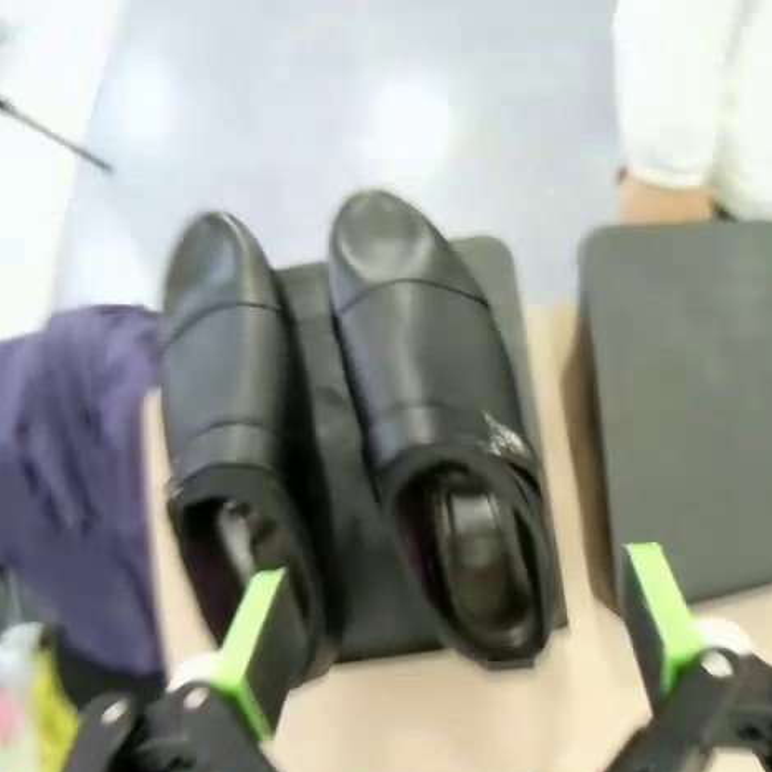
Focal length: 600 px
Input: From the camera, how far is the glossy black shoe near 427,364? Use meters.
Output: About 0.287m
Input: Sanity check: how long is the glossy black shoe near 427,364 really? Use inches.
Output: About 10.7in
